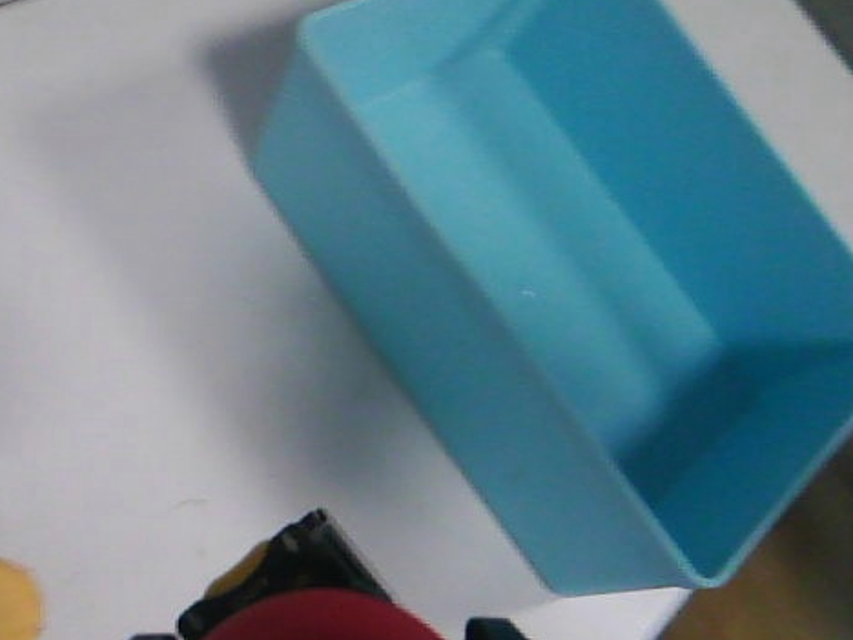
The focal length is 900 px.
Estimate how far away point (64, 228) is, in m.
0.426
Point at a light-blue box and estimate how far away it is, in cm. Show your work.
Location: (620, 310)
Edge pixels: (404, 386), (748, 118)
Apparent span = √((748 - 404)² + (386 - 118)²) = 436 px
Real span ≈ 25.1 cm
Distance = focal length × real span / apparent span = 900 × 25.1 / 436 = 51.8 cm
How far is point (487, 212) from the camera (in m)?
0.532
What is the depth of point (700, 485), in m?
0.487
